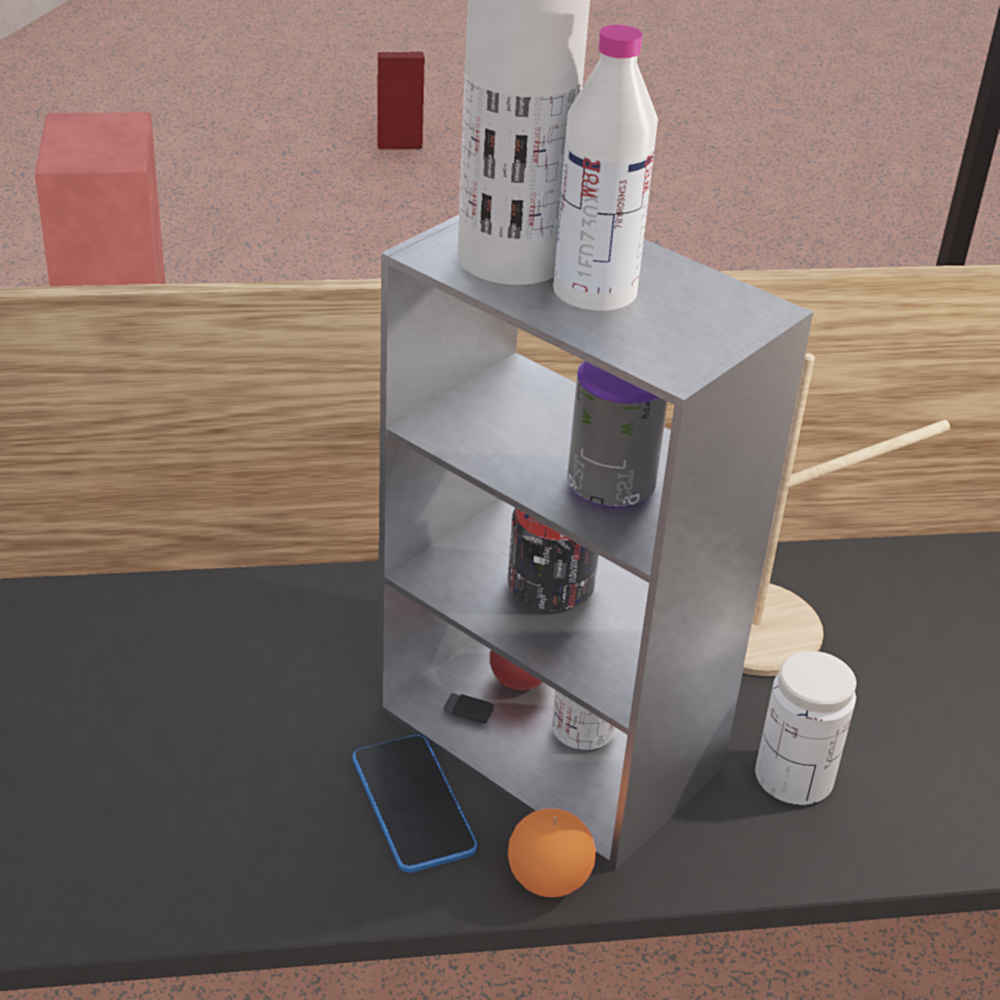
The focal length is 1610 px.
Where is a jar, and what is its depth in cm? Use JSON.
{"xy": [806, 727], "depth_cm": 145.7}
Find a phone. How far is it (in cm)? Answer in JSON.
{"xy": [414, 803], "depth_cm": 148.9}
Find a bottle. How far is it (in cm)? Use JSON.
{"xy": [606, 179], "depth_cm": 116.7}
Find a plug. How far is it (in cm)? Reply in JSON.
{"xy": [469, 707], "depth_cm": 158.0}
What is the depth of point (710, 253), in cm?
405.0
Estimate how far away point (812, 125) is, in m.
4.702
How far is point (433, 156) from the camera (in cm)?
440.7
